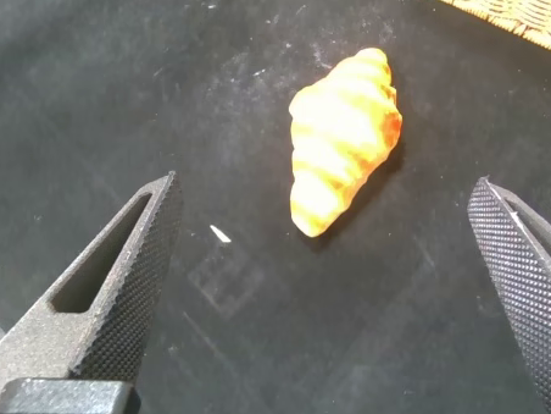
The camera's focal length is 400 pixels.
I need the length of the striped golden croissant.
A: 0.469 m B: 0.056 m C: 0.114 m D: 0.231 m
Answer: C
